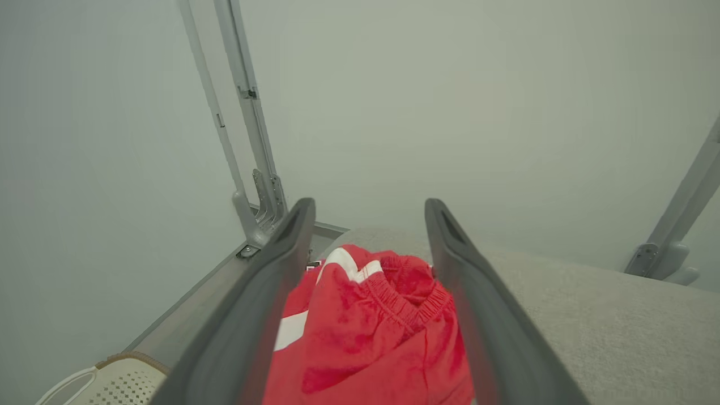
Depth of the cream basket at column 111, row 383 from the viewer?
527 millimetres
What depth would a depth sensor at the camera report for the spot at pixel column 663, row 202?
516 millimetres
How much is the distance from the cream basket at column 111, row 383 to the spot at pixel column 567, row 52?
1044 millimetres
